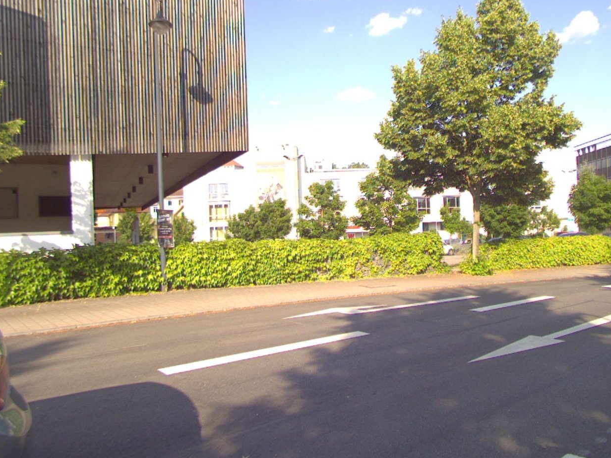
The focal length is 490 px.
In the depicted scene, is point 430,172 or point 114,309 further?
point 430,172

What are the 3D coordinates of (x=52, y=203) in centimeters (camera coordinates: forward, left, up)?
(1841, 937, 90)

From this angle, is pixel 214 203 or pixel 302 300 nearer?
pixel 302 300

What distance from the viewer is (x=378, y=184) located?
88.0 ft

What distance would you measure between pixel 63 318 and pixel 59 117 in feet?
18.3

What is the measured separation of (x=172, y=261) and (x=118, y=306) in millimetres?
2371

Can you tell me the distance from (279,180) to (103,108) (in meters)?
65.3

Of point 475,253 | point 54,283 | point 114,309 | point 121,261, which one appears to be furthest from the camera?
point 475,253

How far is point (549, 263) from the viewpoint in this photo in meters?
17.8

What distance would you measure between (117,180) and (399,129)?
533 inches

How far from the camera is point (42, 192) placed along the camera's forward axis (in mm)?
17172

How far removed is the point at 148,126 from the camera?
12473 millimetres

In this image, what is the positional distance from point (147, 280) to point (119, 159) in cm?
712

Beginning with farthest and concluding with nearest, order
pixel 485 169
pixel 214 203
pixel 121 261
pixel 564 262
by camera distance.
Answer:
pixel 214 203
pixel 564 262
pixel 485 169
pixel 121 261

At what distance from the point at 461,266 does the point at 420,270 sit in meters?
2.03

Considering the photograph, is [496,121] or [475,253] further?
[475,253]

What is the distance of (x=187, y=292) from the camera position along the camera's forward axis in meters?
11.3

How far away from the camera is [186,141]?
1282 centimetres

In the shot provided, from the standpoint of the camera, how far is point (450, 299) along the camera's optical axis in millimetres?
10281

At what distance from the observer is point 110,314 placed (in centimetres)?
850

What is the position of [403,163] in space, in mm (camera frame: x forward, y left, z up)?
(15793, -3166, 2043)

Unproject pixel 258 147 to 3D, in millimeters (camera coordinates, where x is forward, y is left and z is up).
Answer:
(77386, 7358, 12245)

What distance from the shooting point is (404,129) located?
1513cm
